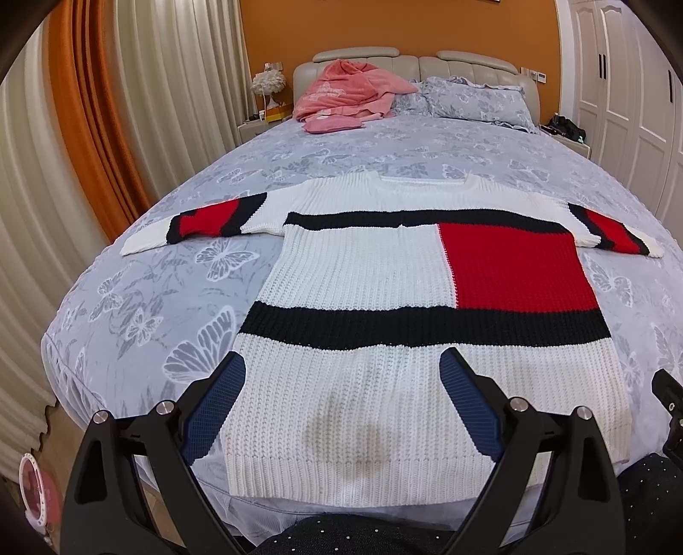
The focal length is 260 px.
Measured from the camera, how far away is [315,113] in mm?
1202

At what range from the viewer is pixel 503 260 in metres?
0.288

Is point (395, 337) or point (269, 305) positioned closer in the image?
point (395, 337)

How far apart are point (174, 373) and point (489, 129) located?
142.5cm

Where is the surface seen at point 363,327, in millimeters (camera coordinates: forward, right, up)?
(244, 22, -46)

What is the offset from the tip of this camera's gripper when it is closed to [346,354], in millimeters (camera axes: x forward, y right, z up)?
(94, 6, -32)

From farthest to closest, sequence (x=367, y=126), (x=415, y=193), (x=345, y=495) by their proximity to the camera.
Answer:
1. (x=367, y=126)
2. (x=415, y=193)
3. (x=345, y=495)

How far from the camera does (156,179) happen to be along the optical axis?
1.129 m

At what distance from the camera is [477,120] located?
110.4 cm

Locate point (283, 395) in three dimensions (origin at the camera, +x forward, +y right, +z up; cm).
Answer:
(20.3, -4.8, -10.0)

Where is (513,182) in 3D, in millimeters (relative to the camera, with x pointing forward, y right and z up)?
(489, 406, 224)

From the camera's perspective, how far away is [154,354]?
24.1 centimetres

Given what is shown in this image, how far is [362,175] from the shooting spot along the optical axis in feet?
1.652

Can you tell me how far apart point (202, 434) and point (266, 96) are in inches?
97.09

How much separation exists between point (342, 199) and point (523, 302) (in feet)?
1.076

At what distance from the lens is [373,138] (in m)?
0.804

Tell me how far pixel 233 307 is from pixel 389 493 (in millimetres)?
249

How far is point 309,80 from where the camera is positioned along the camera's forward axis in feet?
4.815

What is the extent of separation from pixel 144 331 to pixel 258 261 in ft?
0.618

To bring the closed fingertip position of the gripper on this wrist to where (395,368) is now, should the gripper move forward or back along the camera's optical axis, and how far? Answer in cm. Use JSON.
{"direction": "forward", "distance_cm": 8.1}

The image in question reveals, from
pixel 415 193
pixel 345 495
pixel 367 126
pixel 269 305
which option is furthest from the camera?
pixel 367 126

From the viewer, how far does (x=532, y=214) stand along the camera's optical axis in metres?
0.361

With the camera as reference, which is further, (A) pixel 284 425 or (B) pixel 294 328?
(B) pixel 294 328

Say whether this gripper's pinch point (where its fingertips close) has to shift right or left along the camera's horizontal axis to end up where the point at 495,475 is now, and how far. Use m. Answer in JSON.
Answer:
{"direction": "right", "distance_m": 0.038}

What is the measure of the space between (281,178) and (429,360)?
52.5cm

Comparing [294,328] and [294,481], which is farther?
[294,328]

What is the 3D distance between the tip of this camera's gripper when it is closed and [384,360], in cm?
10.1
